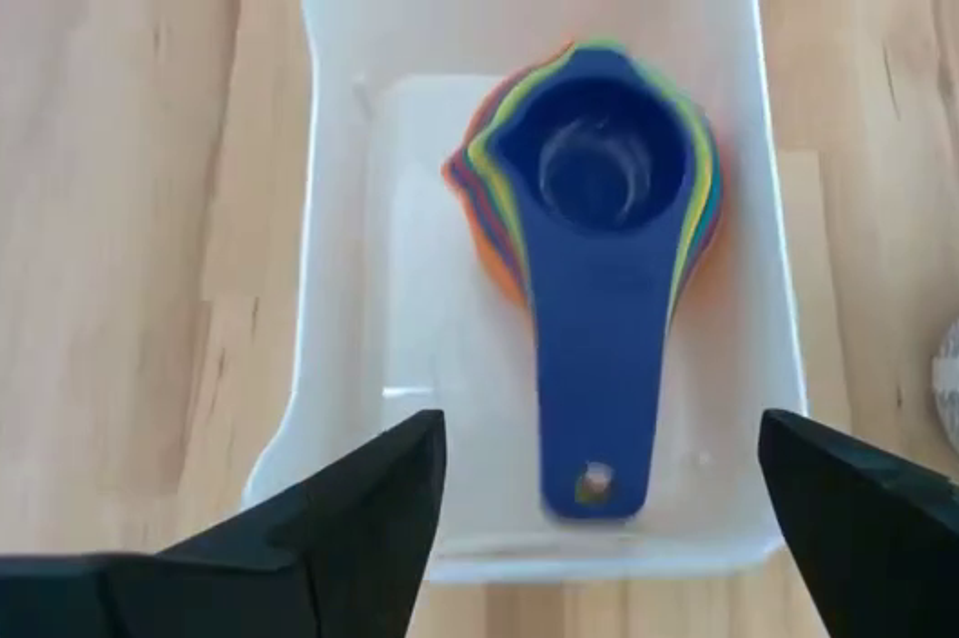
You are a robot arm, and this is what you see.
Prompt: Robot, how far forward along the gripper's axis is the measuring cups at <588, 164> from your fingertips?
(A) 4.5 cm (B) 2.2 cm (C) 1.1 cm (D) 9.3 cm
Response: D

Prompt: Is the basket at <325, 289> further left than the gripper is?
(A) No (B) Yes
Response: B

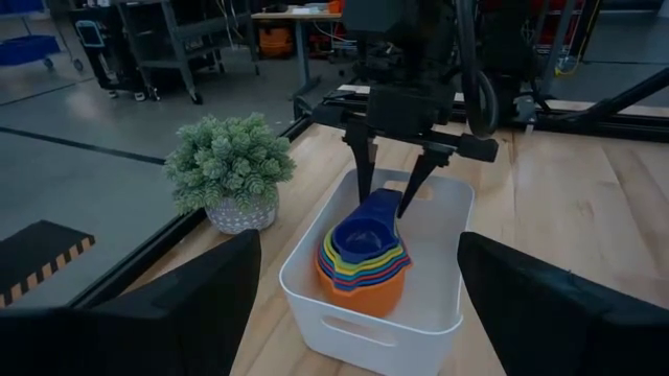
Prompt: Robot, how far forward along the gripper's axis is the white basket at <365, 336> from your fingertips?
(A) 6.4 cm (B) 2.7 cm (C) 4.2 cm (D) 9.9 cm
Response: D

